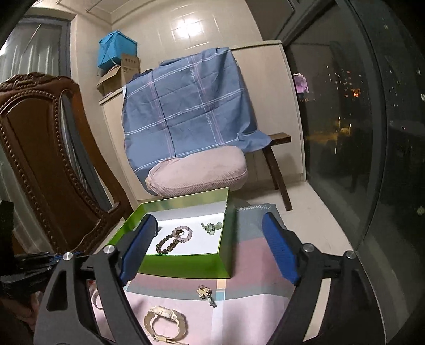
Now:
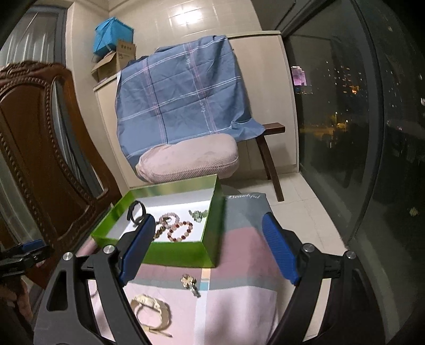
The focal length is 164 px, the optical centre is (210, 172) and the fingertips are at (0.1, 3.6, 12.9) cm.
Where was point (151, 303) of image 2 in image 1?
[168, 314]
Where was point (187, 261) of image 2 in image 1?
[202, 273]
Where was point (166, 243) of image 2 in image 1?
[180, 255]
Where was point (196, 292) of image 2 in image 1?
[212, 302]
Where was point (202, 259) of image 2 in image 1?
[216, 270]
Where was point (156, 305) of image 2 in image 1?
[174, 316]
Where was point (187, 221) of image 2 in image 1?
[200, 234]
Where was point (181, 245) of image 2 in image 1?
[196, 257]
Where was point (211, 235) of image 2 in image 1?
[225, 246]
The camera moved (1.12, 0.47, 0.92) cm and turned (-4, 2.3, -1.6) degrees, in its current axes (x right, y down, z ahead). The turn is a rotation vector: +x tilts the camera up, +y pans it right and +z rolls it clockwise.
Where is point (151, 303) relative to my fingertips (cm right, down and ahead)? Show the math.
Same point in image 1: (168, 314)
Lens distortion: too large to triangulate
Depth by eye ≈ 16.2 cm
Right of the camera ≈ -8.2 cm
Down from the camera ≈ 18.3 cm
From the fingertips = (right, down, depth) - fingertips = (-8.2, 18.3, 16.2) - (0.1, 3.6, 12.9) = (-8.3, 14.7, 3.3) cm
Between the fingers? no
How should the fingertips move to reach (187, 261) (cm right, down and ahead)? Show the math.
Same point in image 1: (202, 273)
Lens distortion: too large to triangulate
Depth by eye ≈ 24.3 cm
Right of the camera ≈ -3.8 cm
Down from the camera ≈ 14.9 cm
From the fingertips = (right, down, depth) - fingertips = (-3.8, 14.9, 24.3) - (0.1, 3.6, 12.9) = (-3.9, 11.3, 11.4) cm
Between the fingers? no
